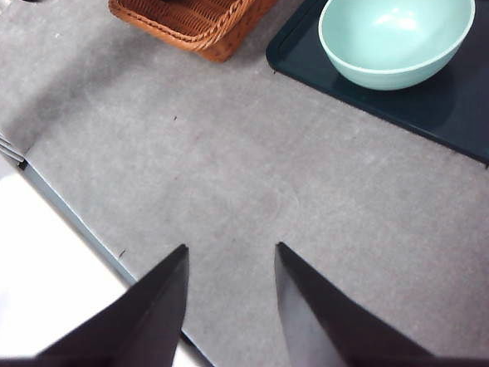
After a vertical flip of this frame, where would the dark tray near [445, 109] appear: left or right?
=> right
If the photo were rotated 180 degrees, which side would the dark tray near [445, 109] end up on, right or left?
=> left
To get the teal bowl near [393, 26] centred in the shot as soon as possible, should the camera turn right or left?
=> right
